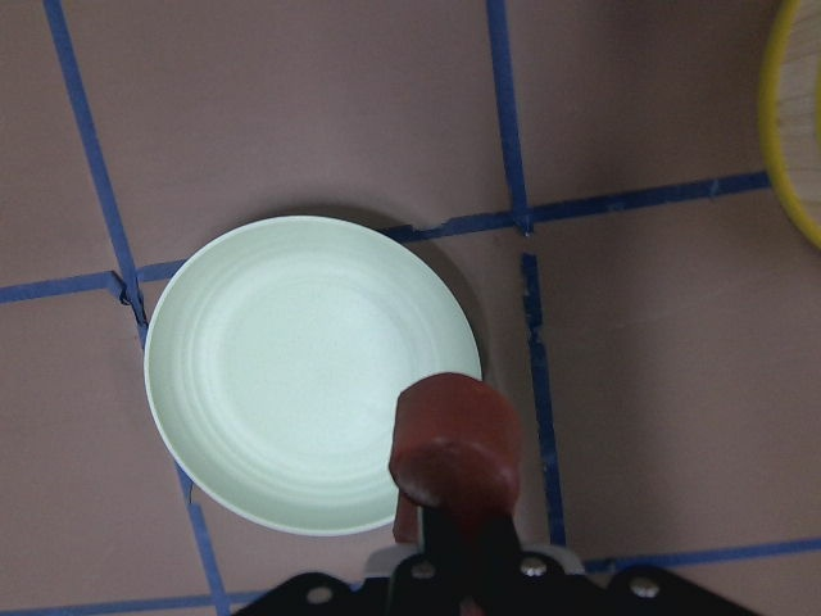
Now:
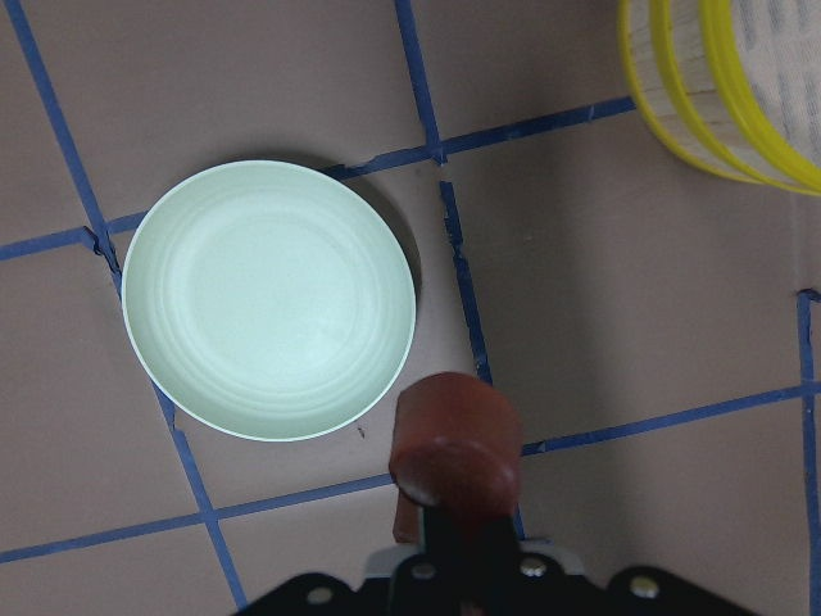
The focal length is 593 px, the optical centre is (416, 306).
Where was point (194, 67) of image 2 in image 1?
[250, 103]
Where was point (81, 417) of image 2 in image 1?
[90, 478]
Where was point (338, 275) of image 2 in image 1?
[392, 350]
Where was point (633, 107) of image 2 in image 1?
[767, 185]
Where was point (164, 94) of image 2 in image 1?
[214, 131]
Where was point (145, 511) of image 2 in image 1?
[151, 587]
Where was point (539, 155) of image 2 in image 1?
[644, 233]
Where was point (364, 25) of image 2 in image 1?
[451, 67]
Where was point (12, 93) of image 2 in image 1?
[46, 117]
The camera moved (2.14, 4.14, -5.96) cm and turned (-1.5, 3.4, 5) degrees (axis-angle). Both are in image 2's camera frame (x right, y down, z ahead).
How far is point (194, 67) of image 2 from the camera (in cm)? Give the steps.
In image 1: (250, 103)
Lens distortion: small
With the camera's turn undone = (250, 103) rotated by (1.5, -3.4, -5) degrees = (191, 99)
Disparity in y = 99 − 67 = 32 px
Pixels from centre = 99 − 306 = -207 px
Depth = (focal length × move down − pixels from centre × move ahead) ÷ disparity = (593 × 4.14 − (-207) × (-5.96)) ÷ 32 = (2455.02 − 1233.72) ÷ 32 = 1221.3 ÷ 32 = 38.2 cm
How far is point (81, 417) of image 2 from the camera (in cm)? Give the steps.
In image 1: (90, 478)
Lens distortion: small
With the camera's turn undone = (90, 478) rotated by (1.5, -3.4, -5) degrees = (62, 497)
Disparity in y = 497 − 417 = 80 px
Pixels from centre = 497 − 306 = 191 px
Depth = (focal length × move down − pixels from centre × move ahead) ÷ disparity = (593 × 4.14 − 191 × (-5.96)) ÷ 80 = (2455.02 − (-1138.36)) ÷ 80 = 3593.38 ÷ 80 = 44.9 cm
